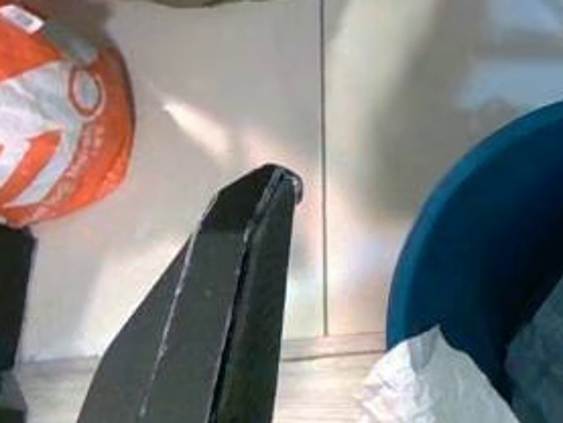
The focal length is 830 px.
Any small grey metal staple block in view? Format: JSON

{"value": false}

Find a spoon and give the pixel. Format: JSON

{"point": null}

